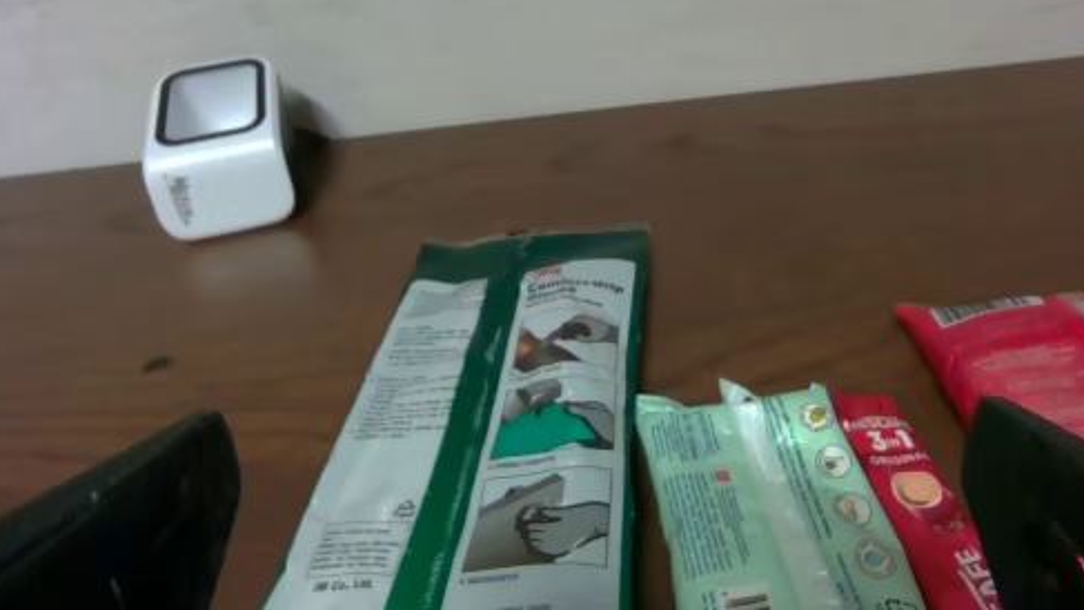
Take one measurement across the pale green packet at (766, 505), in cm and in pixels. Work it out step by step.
Actual span ≈ 7.4 cm
Opposite edges: (665, 529), (867, 483)
Apparent span = √((867 − 665)² + (529 − 483)²) = 207 px
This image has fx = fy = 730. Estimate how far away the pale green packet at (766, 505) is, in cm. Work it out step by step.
Distance = focal length × actual span / apparent span = 730 × 7.4 / 207 = 26.1 cm
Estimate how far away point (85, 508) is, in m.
0.07
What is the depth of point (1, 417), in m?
0.36
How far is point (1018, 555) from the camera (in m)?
0.08
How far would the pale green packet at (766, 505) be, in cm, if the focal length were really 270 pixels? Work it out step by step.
Distance = focal length × actual span / apparent span = 270 × 7.4 / 207 = 9.7 cm
